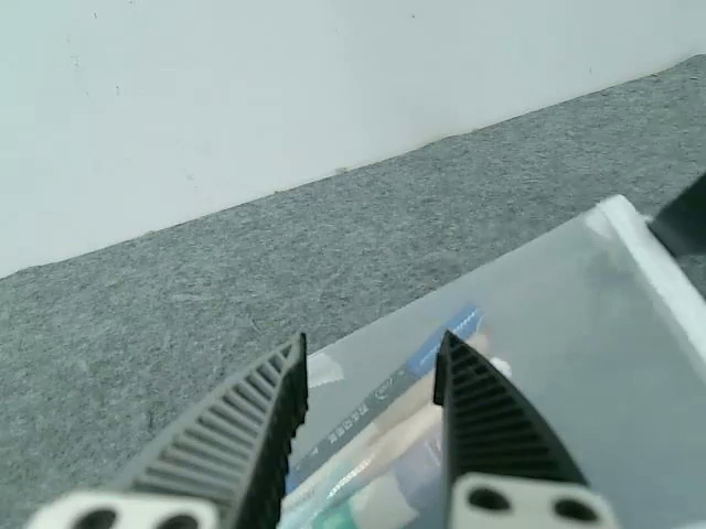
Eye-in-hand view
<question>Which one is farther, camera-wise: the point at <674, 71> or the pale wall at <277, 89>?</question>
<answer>the point at <674, 71></answer>
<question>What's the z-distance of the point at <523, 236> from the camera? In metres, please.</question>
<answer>~0.384 metres</answer>
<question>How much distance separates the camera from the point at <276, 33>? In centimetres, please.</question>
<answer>~41.5 centimetres</answer>
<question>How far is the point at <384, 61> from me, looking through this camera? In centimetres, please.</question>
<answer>~47.7 centimetres</answer>
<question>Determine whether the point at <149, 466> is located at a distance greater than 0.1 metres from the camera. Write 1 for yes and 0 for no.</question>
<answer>0</answer>
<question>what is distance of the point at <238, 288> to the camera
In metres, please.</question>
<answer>~0.383 metres</answer>
